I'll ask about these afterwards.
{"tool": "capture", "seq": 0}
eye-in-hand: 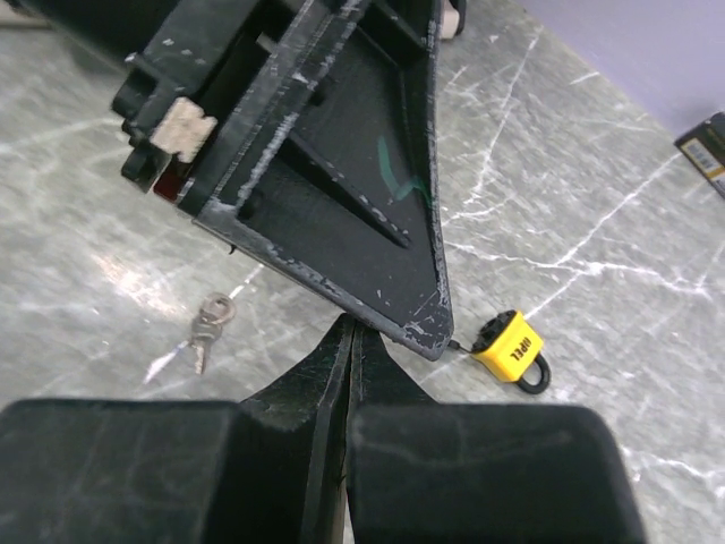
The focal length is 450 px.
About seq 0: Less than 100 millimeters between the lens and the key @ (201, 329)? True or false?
false
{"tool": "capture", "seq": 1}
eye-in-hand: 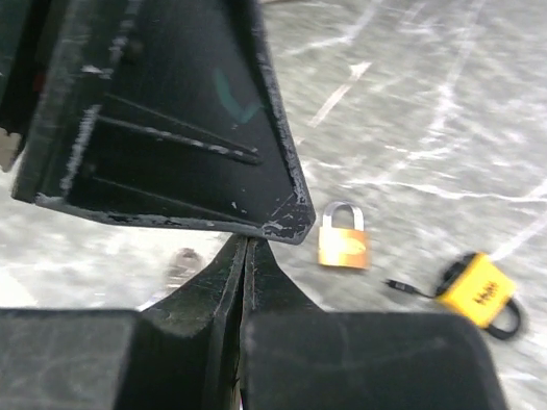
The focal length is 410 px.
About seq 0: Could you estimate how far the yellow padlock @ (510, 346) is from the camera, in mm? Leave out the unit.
336
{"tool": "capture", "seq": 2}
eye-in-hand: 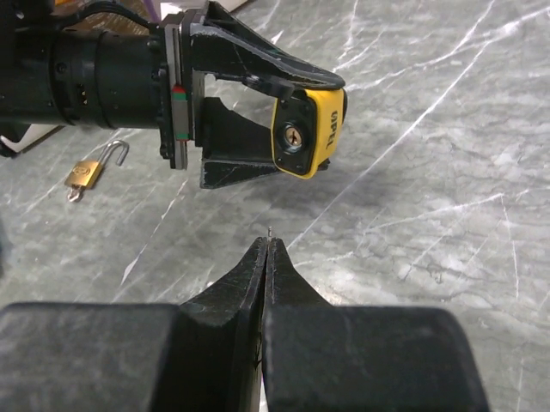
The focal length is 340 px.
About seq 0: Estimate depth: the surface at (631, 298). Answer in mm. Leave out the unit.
434
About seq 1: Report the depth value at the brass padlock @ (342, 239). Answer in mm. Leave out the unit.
327
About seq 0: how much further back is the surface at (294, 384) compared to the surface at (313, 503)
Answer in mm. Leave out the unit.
26
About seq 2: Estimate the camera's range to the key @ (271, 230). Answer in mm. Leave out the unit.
268
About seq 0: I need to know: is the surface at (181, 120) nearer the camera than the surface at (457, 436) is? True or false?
false
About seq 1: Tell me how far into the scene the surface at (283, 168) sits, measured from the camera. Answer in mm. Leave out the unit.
124
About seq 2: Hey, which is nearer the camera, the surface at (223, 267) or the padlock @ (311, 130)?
padlock @ (311, 130)
